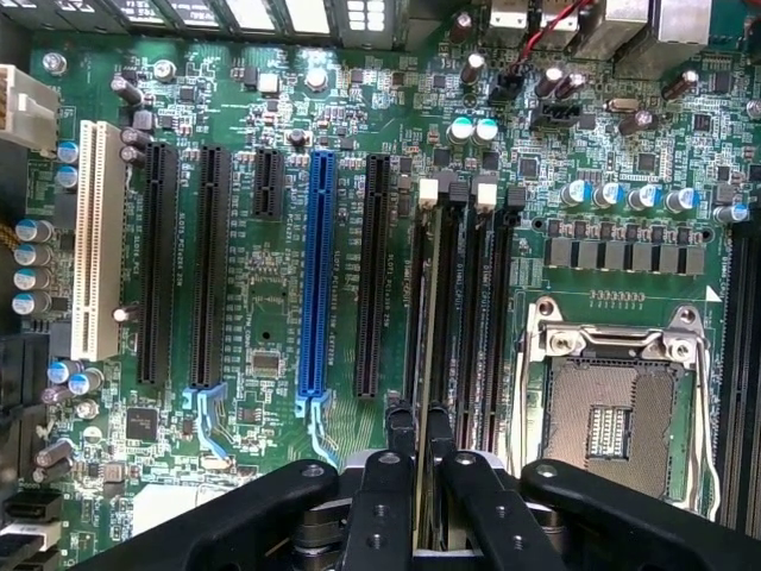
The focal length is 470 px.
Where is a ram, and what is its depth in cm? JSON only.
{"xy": [428, 322], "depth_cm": 17.3}
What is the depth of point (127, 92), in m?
0.17
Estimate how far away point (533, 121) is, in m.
0.17
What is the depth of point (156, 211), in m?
0.17
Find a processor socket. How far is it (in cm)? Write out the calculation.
Pixel: (612, 411)
Edges: (546, 413), (666, 431)
Span in pixels = sqrt((666 - 546)**2 + (431 - 413)**2) = 121 px
Actual span ~ 4.8 cm
Distance from the camera = focal length * actual span / span in pixels = 470 * 4.8 / 121 = 18.6 cm
